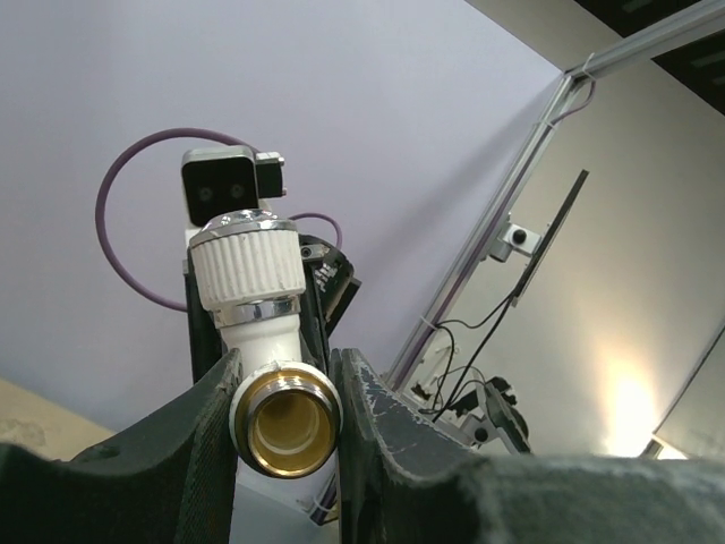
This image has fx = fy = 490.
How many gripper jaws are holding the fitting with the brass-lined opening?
Two jaws
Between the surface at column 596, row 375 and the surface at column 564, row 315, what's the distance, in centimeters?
39.7
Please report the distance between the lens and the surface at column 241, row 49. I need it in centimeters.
79.0
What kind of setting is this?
An indoor robot workspace
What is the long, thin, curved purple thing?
A cable
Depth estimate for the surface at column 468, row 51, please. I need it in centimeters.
85.3
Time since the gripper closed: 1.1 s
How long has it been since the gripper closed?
It has been 1.1 seconds since the gripper closed.
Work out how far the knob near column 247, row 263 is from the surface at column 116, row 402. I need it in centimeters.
81.2
